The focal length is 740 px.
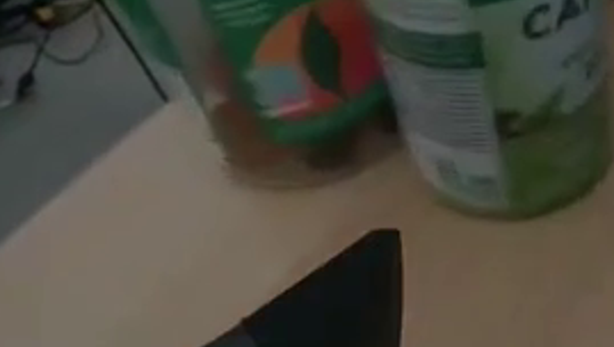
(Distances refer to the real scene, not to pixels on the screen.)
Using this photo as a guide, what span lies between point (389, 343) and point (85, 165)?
1.924 metres

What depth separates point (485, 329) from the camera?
0.145m

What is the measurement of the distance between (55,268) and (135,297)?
0.027m

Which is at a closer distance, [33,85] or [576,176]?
[576,176]

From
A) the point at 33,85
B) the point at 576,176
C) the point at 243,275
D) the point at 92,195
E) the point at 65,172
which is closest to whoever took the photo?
the point at 576,176

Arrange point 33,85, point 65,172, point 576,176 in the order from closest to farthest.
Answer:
1. point 576,176
2. point 65,172
3. point 33,85

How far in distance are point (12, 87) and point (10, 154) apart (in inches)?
11.74

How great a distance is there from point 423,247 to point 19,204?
6.170ft

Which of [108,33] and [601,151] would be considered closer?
[601,151]

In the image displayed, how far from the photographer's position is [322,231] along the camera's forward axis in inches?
7.00

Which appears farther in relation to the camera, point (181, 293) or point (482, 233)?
point (181, 293)

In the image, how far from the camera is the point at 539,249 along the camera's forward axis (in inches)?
6.01

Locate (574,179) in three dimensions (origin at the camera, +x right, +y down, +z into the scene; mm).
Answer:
(57, 1, 152)

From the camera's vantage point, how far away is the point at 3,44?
2.476 m

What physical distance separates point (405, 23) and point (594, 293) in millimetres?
66

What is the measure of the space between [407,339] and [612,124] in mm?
70

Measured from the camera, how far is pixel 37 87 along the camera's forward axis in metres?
2.249

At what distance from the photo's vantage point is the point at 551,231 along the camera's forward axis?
0.155m

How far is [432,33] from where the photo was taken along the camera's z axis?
0.128 meters

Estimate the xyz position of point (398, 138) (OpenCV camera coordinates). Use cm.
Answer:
(2.3, -0.9, 18.5)

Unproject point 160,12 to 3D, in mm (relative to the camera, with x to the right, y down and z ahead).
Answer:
(-28, -32, 154)

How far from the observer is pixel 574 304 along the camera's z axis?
141 mm

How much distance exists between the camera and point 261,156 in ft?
0.602
